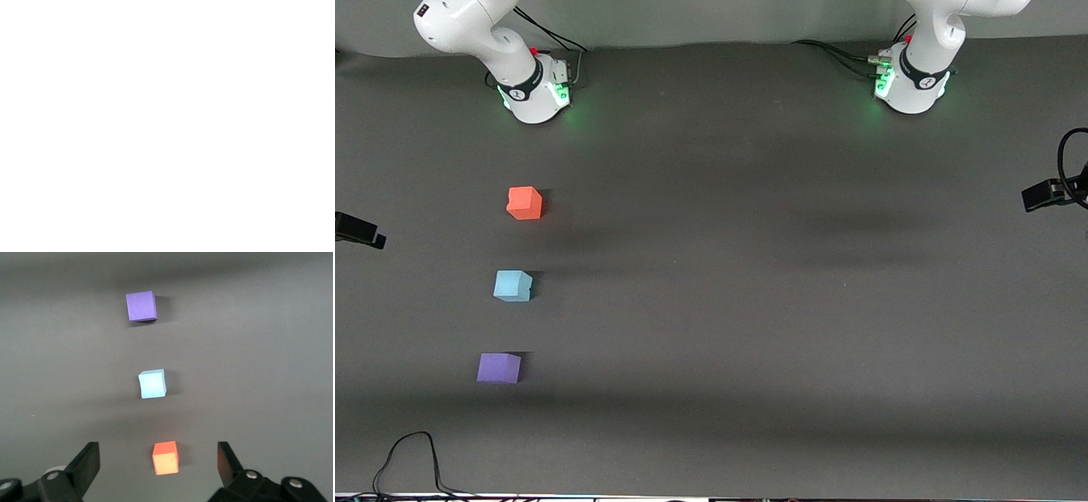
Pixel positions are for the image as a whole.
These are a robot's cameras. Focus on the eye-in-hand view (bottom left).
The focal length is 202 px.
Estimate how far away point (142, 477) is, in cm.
63.1
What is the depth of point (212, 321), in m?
0.525
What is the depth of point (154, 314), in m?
0.477
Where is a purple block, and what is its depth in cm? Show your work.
Location: (141, 306)
Edge pixels: (140, 292), (143, 321)
Apparent size = sqrt((143 - 140)**2 + (321 - 292)**2) = 29 px
Actual size ~ 6.5 cm
Distance from the camera = focal length * actual size / apparent size = 202 * 6.5 / 29 = 45.3 cm
